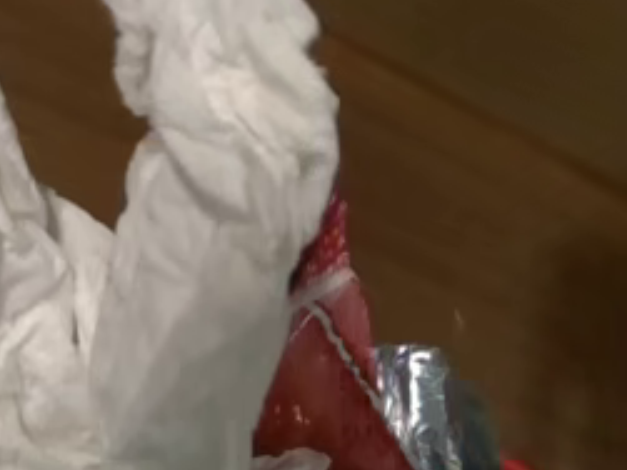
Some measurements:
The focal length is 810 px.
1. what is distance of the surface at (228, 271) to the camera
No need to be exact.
That's 9cm.
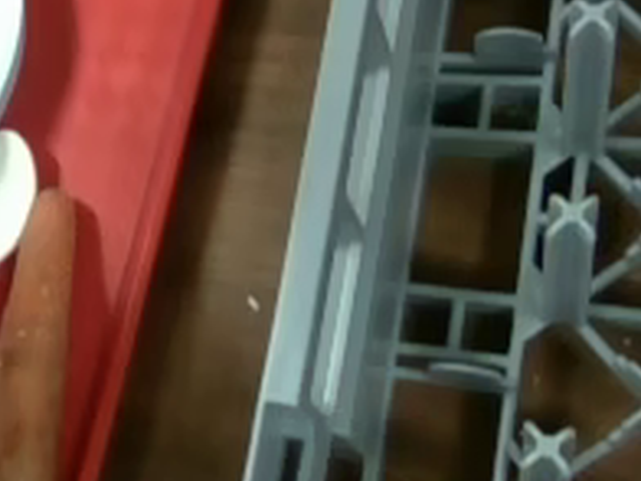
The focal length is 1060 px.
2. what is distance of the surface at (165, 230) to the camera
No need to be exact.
That's 38cm.
